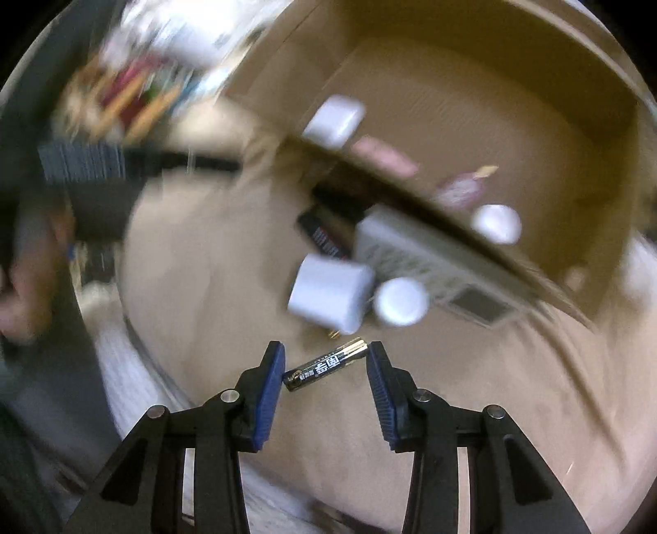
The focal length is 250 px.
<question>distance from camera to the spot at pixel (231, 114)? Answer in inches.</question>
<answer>10.5 inches, roughly.</answer>
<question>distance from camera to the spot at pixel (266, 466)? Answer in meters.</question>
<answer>Somewhere near 0.169 meters.</answer>
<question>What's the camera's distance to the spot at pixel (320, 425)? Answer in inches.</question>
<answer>Somewhere near 6.7 inches.</answer>
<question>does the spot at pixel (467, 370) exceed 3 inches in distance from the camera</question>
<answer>Yes</answer>
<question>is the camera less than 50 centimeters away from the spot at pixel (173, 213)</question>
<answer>Yes</answer>
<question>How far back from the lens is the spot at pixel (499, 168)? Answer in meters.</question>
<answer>The camera is 0.162 meters from the spot at pixel (499, 168).</answer>
